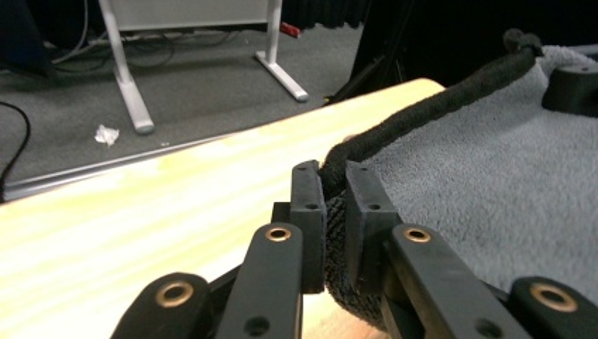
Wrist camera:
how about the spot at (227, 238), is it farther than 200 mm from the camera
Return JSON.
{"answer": true}
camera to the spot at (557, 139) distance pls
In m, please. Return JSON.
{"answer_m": 0.148}
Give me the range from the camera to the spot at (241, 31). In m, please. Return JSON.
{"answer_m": 1.970}
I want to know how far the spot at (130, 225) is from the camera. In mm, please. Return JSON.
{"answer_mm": 261}
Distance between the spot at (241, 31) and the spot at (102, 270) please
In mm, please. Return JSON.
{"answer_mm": 2001}
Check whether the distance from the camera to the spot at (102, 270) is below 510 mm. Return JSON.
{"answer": true}
